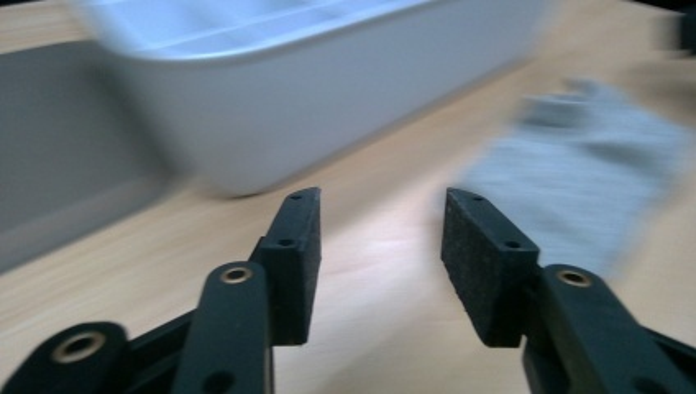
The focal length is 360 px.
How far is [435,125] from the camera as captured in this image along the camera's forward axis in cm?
23.3

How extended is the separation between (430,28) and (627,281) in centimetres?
15.0

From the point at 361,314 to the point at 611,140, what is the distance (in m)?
0.192

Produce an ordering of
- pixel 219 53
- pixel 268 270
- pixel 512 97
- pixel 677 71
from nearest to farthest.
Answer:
pixel 268 270 → pixel 219 53 → pixel 512 97 → pixel 677 71

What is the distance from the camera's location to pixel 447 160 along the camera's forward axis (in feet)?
0.686

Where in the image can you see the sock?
(578, 176)

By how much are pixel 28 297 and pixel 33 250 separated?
25mm

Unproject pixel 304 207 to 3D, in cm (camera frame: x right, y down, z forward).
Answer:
(-1.1, 0.3, 8.8)

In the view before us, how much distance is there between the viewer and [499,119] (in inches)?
9.50

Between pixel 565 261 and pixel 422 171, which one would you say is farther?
pixel 422 171

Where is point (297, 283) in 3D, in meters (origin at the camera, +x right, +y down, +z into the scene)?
(-0.010, 0.017, 0.072)

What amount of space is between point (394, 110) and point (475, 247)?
142 mm

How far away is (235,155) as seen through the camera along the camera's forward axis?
6.29 inches

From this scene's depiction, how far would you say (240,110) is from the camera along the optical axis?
5.62 inches

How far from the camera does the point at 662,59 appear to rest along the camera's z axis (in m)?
0.311

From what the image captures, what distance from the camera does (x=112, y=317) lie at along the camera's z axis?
0.453 feet

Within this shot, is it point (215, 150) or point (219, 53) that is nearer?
point (219, 53)

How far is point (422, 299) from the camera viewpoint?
0.147 meters
